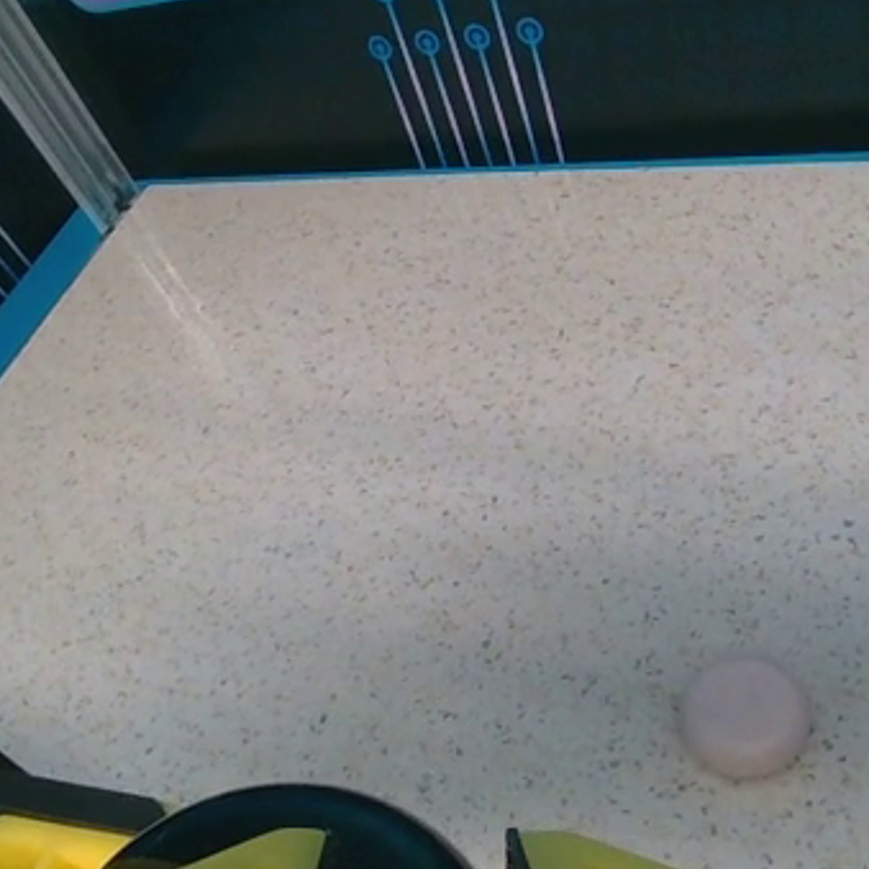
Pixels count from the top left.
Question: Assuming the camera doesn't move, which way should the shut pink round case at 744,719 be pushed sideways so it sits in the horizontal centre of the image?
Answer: left

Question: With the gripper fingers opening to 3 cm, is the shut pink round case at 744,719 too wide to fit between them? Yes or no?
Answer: yes

